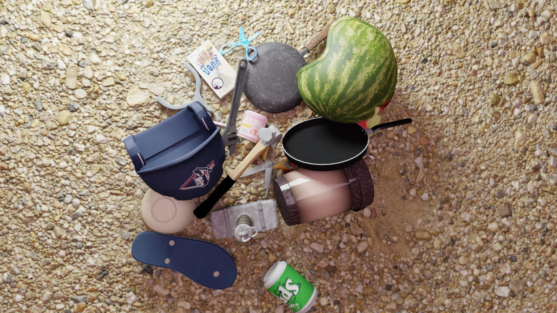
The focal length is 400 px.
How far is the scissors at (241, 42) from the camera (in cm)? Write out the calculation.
Edges: (220, 47), (258, 54)
Actual span across the view ~ 10.6 cm
Span in pixels = sqrt((258 - 220)**2 + (54 - 47)**2) = 39 px
Depth = focal length * actual span / span in pixels = 400 * 10.6 / 39 = 108.7 cm
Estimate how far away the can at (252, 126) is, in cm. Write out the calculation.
Edges: (256, 112), (246, 139)
Actual span across the view ~ 7.9 cm
Span in pixels = sqrt((256 - 246)**2 + (139 - 112)**2) = 29 px
Depth = focal length * actual span / span in pixels = 400 * 7.9 / 29 = 109.0 cm
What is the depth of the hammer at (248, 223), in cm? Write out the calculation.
Edges: (212, 229), (277, 215)
Actual span across the view ~ 16.3 cm
Span in pixels = sqrt((277 - 212)**2 + (229 - 215)**2) = 66 px
Depth = focal length * actual span / span in pixels = 400 * 16.3 / 66 = 98.8 cm
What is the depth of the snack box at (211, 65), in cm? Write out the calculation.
Edges: (197, 48), (232, 90)
Actual span across the view ~ 15.4 cm
Span in pixels = sqrt((232 - 197)**2 + (90 - 48)**2) = 55 px
Depth = focal length * actual span / span in pixels = 400 * 15.4 / 55 = 112.0 cm
